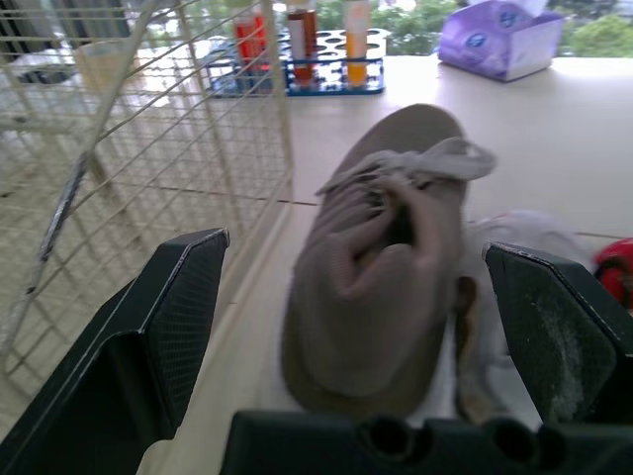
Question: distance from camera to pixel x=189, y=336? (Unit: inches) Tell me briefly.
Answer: Around 3.0 in.

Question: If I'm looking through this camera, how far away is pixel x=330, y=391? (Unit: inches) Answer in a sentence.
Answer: I'd say 4.6 in.

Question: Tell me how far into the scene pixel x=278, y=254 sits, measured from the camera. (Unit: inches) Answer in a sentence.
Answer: Pixel x=278, y=254 sits about 9.8 in away.

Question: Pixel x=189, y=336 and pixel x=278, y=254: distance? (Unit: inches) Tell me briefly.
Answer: Approximately 6.9 in.

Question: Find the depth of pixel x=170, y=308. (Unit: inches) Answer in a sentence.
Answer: Its depth is about 2.7 in.

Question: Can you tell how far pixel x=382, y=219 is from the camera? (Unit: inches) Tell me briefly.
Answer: Depth: 5.2 in.

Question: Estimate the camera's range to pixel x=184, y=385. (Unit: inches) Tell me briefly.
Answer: Around 2.8 in.

